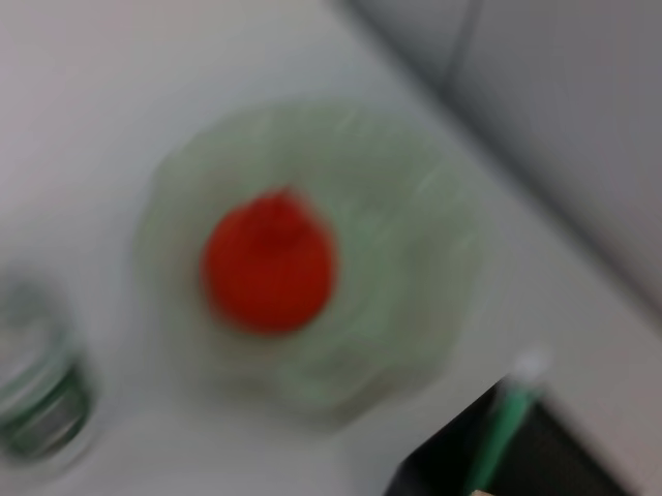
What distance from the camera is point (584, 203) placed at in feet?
1.651

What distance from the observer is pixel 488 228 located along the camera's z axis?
476mm

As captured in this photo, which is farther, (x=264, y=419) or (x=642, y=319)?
(x=642, y=319)

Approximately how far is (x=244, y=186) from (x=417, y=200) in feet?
0.410

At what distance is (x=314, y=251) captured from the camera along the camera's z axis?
0.387 meters

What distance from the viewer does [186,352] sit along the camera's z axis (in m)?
0.389

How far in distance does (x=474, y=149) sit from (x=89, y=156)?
0.305 m

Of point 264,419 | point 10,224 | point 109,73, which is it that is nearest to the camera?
point 264,419

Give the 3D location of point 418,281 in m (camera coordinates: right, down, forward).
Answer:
(0.056, 0.022, 0.433)

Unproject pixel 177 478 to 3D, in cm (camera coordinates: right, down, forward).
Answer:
(-8.8, 12.6, 34.6)

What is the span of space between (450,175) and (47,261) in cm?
29.7

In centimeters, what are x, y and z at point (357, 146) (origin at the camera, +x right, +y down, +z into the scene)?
(1.4, -7.6, 46.1)

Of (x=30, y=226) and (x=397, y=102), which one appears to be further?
(x=397, y=102)

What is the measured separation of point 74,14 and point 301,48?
0.673ft

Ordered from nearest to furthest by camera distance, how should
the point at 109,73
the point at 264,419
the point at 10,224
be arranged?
the point at 264,419, the point at 10,224, the point at 109,73

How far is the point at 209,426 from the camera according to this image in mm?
365

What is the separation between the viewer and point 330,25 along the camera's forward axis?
23.51 inches

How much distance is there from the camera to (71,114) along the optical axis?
50.0 cm

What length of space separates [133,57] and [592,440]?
0.463 metres

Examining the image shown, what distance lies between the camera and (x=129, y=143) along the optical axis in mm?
487

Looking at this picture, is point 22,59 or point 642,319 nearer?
point 642,319

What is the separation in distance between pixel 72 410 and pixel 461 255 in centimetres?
27.0

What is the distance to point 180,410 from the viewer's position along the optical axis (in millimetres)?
368
